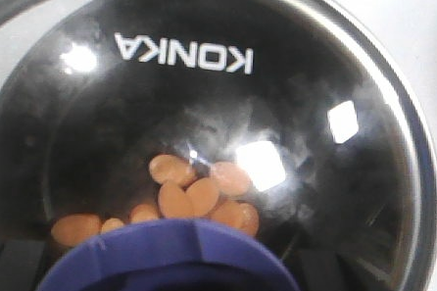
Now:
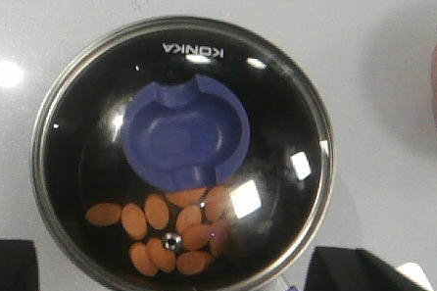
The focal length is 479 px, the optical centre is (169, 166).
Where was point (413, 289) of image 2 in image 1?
on the gripper
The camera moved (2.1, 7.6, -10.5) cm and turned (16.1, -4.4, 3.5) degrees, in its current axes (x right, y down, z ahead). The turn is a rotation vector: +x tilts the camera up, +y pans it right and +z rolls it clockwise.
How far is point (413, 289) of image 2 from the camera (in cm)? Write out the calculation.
Match in image 1: it moves with the camera, so can't triangulate
Estimated depth ≈ 8.5 cm
